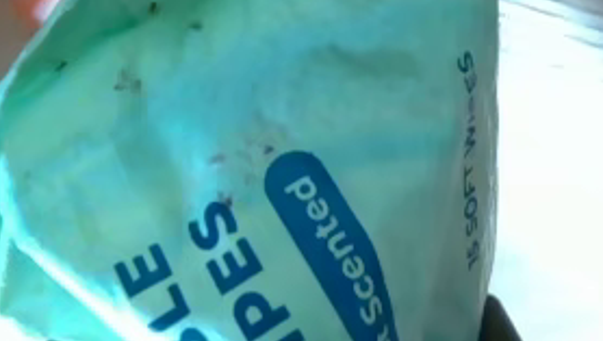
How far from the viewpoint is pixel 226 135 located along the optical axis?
73 millimetres

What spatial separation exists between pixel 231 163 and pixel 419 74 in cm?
2.3

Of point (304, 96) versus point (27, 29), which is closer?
point (304, 96)

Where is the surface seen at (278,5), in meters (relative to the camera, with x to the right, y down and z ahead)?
(-0.002, -0.018, 0.077)

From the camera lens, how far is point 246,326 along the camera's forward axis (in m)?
0.069

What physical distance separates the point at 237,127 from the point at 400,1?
2.4cm

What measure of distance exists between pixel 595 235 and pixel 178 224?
0.427ft

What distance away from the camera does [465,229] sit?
0.078m

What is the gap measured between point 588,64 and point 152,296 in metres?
0.114

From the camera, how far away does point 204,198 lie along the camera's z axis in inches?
2.84

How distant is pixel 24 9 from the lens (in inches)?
10.31

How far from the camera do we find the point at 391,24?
7.8cm

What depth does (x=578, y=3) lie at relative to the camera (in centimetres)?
14.1

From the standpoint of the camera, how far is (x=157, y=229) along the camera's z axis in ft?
0.237

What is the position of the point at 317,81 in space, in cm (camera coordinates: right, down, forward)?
(0.2, -1.0, 7.5)

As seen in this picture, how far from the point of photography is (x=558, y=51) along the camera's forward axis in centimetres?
15.0

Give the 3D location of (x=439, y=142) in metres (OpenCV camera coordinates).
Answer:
(0.015, -0.003, 0.077)
